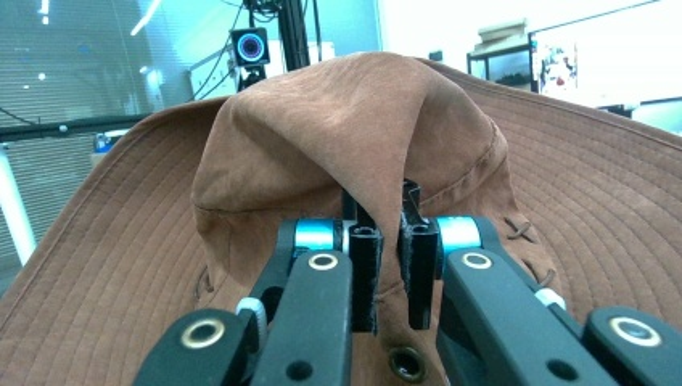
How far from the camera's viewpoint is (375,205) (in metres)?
0.092

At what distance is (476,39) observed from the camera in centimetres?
326.0

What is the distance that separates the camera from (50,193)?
196.7 centimetres

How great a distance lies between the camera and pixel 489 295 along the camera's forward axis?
0.063 m

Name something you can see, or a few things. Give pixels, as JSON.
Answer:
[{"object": "hat", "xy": [338, 137]}]

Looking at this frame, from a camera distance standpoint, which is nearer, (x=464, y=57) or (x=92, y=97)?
(x=92, y=97)

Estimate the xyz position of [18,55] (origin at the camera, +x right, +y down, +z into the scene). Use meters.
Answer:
(-1.878, -0.797, 2.025)

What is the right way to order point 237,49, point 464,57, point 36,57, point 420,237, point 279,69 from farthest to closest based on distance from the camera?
point 464,57 > point 36,57 > point 279,69 > point 237,49 > point 420,237

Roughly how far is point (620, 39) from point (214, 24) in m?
2.498

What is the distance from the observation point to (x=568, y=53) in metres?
1.451

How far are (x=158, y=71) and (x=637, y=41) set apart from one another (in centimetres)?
268.3

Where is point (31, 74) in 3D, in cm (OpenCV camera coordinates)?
(-184.3, -69.9, 206.6)

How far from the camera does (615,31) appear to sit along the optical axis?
1.347 meters

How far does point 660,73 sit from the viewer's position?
1.303 m

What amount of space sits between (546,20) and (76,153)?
3.406m

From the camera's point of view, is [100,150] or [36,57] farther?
[36,57]

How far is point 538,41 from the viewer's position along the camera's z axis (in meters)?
1.503

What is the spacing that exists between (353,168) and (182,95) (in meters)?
2.810
